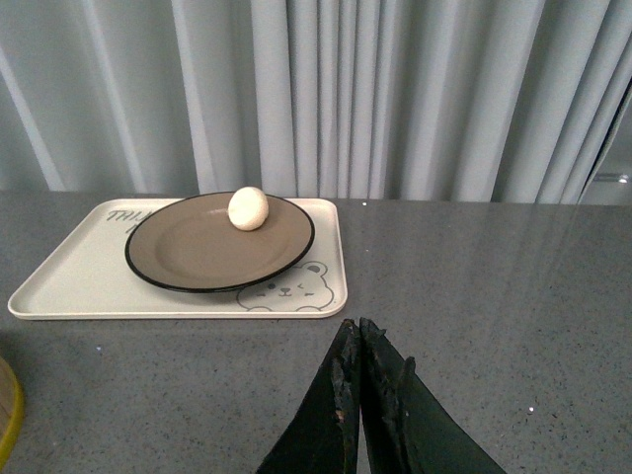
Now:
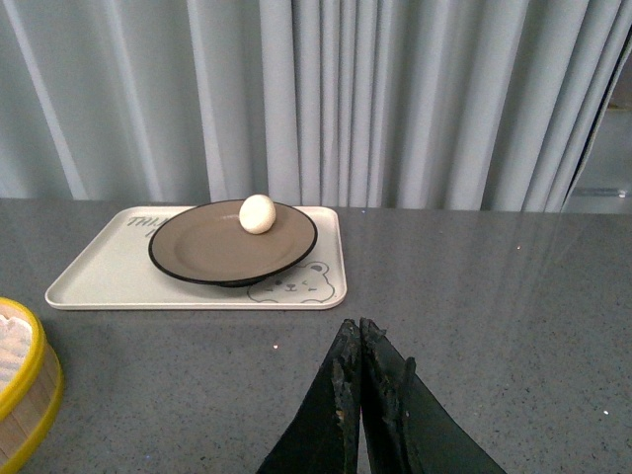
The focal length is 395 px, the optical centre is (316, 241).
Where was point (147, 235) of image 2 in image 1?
[127, 232]
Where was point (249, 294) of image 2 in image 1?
[238, 300]
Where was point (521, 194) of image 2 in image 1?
[536, 183]
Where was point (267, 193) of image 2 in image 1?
[259, 183]
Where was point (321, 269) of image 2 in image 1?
[319, 270]
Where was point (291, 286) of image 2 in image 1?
[286, 291]
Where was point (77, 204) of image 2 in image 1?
[53, 196]
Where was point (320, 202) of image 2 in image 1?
[318, 193]
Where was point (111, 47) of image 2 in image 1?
[82, 21]
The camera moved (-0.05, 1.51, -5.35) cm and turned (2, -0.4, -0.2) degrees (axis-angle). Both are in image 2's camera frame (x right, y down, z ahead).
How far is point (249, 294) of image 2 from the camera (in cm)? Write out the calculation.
In image 1: (238, 300)
Lens distortion: small
Corrected for the turn = (238, 300) rotated by (-2, 0.4, 0.2) degrees = (240, 314)
Shift in y = 314 - 294 = 20 px
Pixels from centre = 314 - 241 = 73 px
Depth = (focal length * move down - pixels from centre * move ahead) / shift = (395 * 1.51 - 73 * (-5.35)) / 20 = (596.45 - (-390.55)) / 20 = 987 / 20 = 49.4 cm
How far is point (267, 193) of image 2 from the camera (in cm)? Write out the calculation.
In image 1: (259, 183)
Lens distortion: small
Corrected for the turn = (259, 183) rotated by (-2, 0.4, 0.2) degrees = (262, 197)
Shift in x = 262 - 267 = -5 px, too small to triangulate
Depth by eye: about 74.5 cm
